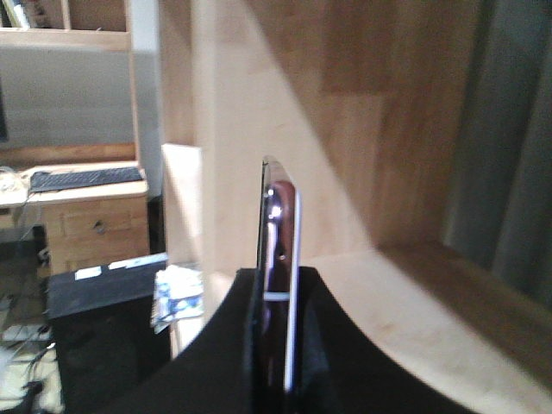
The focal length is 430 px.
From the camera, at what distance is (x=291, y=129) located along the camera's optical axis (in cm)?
42.3

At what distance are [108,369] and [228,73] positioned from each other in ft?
4.177

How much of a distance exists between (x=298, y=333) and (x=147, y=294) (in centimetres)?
134.9

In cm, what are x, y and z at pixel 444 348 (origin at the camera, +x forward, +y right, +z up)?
(36.5, 14.3, -13.2)

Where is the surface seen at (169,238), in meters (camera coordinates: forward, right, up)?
(1.074, -0.269, -0.114)

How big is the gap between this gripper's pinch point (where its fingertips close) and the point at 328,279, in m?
0.351

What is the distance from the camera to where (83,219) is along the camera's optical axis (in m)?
1.834

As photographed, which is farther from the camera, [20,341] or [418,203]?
[20,341]

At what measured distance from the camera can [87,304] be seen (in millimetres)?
1298

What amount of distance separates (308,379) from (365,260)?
1.398 ft

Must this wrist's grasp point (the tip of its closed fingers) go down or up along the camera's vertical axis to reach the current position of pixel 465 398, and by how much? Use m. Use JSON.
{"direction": "down", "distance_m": 0.120}

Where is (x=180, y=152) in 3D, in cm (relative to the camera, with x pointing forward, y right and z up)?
(88.8, -19.9, 8.6)

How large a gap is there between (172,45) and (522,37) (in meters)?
0.620

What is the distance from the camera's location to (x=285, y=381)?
82 millimetres

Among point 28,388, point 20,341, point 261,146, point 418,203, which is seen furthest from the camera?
point 20,341

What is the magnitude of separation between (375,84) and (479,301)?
9.62 inches

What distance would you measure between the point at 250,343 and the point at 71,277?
153.0 centimetres

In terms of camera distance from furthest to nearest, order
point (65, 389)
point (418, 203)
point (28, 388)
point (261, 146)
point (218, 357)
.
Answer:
point (65, 389) > point (28, 388) > point (418, 203) > point (261, 146) > point (218, 357)

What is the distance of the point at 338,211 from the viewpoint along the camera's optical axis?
1.588 ft

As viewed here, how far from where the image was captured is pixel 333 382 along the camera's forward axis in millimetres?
67

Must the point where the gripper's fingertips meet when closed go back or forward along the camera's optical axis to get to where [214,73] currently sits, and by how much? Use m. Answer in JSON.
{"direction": "forward", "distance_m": 0.251}

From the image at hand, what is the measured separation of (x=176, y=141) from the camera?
0.916 metres

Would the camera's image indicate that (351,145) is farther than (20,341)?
No

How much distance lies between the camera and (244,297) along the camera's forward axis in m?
0.096

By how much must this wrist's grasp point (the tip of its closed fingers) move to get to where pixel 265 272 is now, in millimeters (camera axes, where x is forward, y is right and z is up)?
(-26, -3, 12)

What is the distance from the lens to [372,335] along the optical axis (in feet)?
1.231

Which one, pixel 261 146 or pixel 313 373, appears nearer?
pixel 313 373
